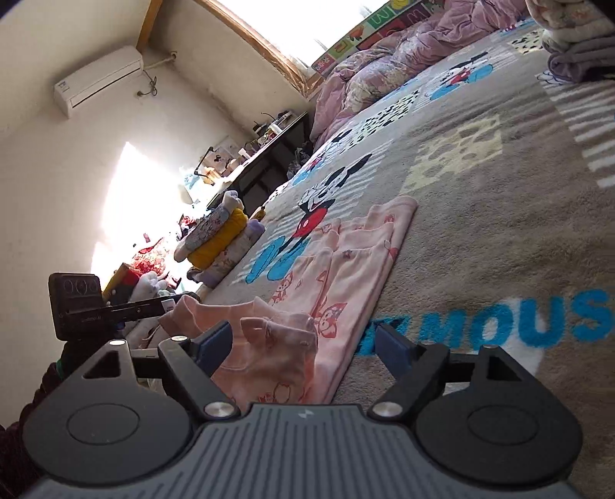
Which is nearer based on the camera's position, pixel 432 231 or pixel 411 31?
pixel 432 231

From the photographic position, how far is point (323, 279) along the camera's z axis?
294mm

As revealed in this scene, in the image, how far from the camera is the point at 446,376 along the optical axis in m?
0.079

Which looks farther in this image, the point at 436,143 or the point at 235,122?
the point at 235,122

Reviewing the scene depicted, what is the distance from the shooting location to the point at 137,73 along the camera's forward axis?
183.4cm

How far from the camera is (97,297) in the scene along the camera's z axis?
0.311m

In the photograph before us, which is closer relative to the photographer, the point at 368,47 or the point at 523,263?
the point at 523,263

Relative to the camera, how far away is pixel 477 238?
0.187 meters

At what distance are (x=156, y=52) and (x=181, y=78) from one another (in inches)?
18.35

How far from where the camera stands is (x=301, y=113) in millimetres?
2007

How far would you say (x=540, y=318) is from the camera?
0.355ft

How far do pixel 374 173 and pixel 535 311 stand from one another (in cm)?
38.7

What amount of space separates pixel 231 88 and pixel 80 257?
180.3 cm

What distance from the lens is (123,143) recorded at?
1765 millimetres

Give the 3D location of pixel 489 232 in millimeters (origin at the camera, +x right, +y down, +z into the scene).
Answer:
(138, -19, 180)

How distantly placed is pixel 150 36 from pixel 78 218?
1.954 m

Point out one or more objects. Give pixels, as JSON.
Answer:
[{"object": "bunched pink cloth", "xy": [269, 346]}]

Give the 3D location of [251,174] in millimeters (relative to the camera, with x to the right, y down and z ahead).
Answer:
(-419, -684, 2235)
